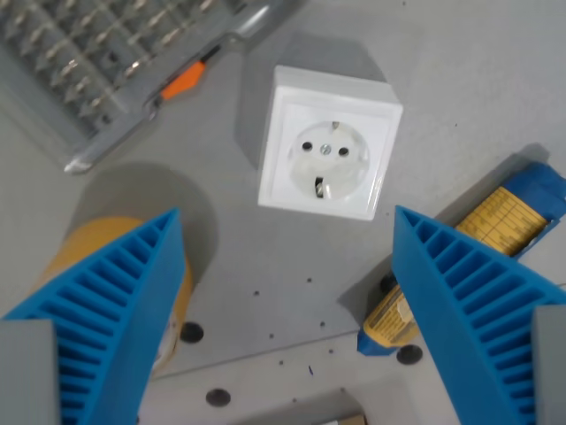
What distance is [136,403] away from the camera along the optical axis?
0.114 m

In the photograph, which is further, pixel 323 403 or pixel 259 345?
pixel 323 403

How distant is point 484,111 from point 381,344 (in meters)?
0.151

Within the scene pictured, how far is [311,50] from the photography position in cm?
28.4

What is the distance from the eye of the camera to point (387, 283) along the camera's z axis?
35.1cm

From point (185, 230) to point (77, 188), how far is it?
0.067 metres

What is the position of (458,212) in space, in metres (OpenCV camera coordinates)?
(0.106, -0.003, 0.329)

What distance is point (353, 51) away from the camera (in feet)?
0.935

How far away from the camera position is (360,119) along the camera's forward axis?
0.251 m

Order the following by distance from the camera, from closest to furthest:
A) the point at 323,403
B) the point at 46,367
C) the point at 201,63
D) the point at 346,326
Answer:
1. the point at 46,367
2. the point at 201,63
3. the point at 346,326
4. the point at 323,403

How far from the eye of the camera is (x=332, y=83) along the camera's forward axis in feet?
0.884

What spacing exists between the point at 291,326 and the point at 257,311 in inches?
1.03

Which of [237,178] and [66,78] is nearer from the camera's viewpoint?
[66,78]

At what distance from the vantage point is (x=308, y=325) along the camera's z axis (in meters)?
0.365

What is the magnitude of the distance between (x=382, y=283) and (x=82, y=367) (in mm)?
276

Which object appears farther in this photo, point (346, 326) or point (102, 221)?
point (346, 326)

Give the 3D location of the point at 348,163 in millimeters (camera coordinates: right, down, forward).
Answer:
(32, -28, 275)

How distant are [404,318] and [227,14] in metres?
0.199

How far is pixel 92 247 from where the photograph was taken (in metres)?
0.290

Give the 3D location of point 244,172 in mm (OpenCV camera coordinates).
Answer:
(-24, -27, 313)

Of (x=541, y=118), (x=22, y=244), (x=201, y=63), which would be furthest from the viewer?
(x=22, y=244)

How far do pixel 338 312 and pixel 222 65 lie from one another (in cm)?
17.7

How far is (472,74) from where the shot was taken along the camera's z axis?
292mm
